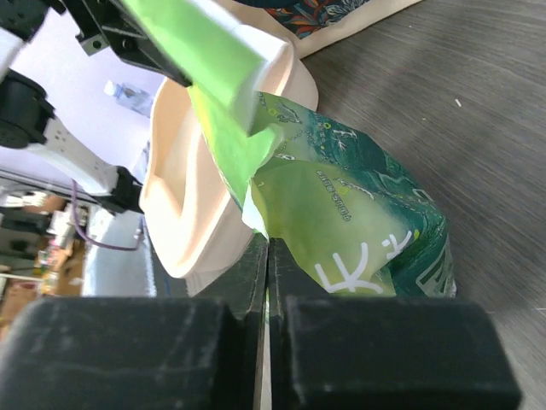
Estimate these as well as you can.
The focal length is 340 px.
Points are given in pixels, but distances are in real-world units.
How far is point (13, 117) away from point (513, 204)?
approximately 24 inches
How far is point (171, 108) away from point (453, 137)?
approximately 18 inches
How far is point (29, 274) away from point (509, 161)?
approximately 178 inches
Estimate depth: point (453, 137).
approximately 12 inches
I want to know how far point (13, 117) is from the camera.
approximately 18 inches
Find the distance between point (29, 274) and the camera.
approximately 143 inches
